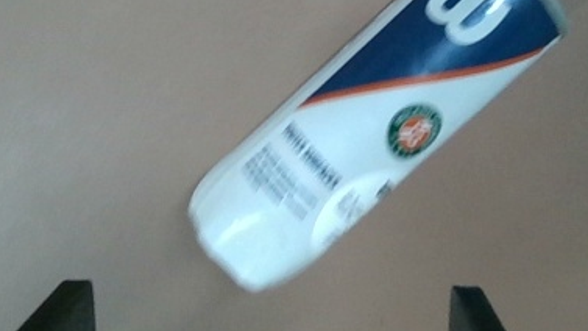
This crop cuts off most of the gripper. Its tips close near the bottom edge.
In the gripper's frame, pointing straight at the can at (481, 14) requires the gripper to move up.
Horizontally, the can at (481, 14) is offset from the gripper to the right.
